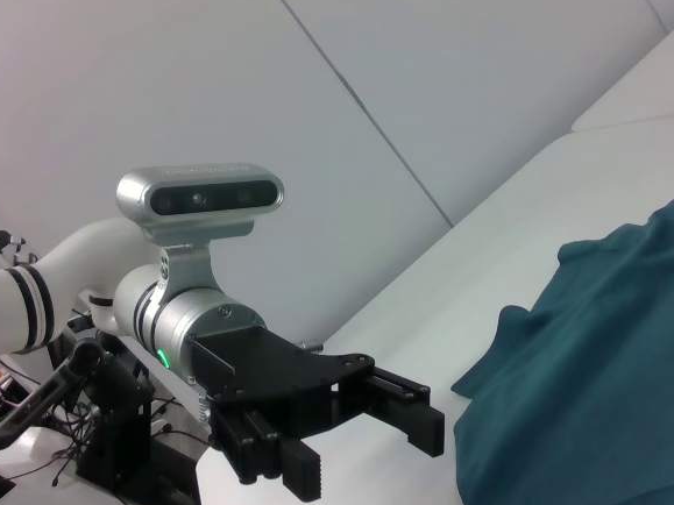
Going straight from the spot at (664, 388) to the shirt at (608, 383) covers 1.6 in.
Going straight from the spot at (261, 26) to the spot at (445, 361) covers 19.0 in.
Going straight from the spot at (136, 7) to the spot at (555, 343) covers 24.4 in.
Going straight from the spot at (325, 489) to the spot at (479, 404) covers 6.4 in.
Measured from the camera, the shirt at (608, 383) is 16.7 in away.
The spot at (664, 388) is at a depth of 15.3 in.
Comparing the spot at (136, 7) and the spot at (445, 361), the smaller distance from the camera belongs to the spot at (445, 361).
